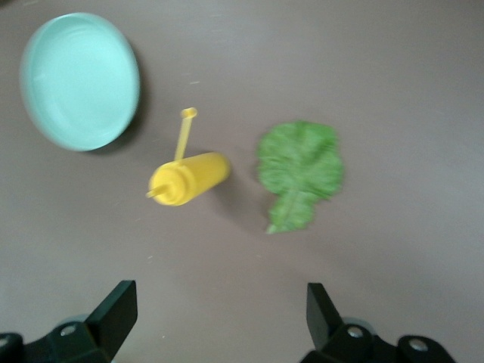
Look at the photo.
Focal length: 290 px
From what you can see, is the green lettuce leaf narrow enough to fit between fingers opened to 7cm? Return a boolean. False
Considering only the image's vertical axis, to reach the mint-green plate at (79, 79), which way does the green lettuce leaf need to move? up
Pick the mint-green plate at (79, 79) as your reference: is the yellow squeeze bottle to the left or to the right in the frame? right
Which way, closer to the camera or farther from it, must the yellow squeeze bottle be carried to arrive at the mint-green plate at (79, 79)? farther
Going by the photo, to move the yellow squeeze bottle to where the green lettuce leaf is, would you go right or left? right
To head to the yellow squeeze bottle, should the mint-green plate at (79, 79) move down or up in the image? down
